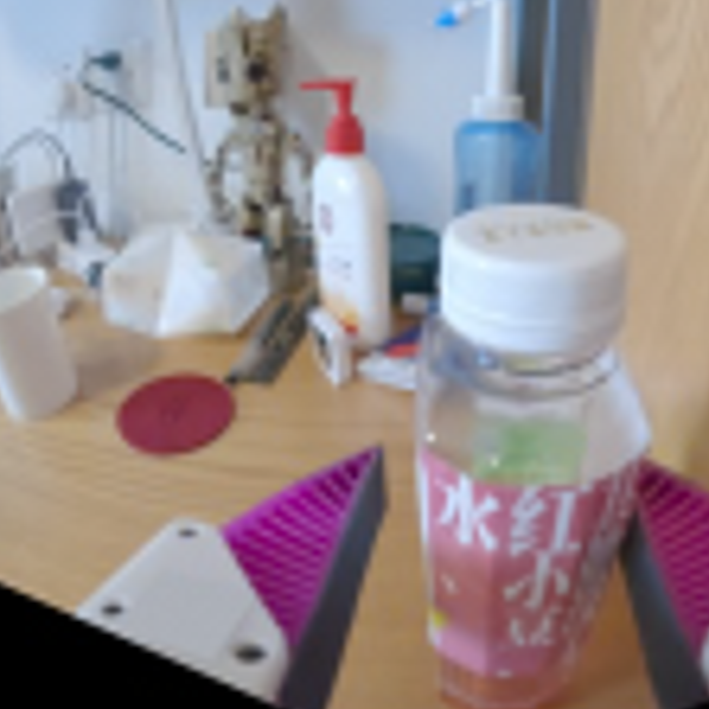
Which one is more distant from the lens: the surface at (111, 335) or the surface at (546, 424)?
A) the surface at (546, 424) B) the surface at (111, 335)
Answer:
B) the surface at (111, 335)
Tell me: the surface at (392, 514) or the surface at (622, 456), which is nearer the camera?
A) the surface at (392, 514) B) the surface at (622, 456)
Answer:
B) the surface at (622, 456)
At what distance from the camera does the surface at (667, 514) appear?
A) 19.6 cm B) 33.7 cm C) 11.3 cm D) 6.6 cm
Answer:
C) 11.3 cm
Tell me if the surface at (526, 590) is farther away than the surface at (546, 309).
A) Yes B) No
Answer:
A) Yes
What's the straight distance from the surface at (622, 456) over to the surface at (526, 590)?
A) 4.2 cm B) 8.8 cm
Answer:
A) 4.2 cm
